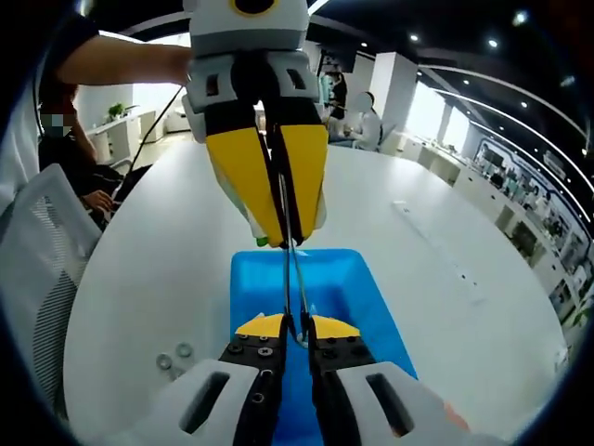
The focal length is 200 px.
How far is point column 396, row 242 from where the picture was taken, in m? ~0.301 m
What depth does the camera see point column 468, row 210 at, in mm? ~537 mm
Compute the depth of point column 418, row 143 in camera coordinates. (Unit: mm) ~2430 mm
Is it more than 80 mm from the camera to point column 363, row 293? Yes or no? Yes
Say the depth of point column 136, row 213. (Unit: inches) ~9.9 in
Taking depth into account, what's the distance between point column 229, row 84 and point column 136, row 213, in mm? ~299 mm
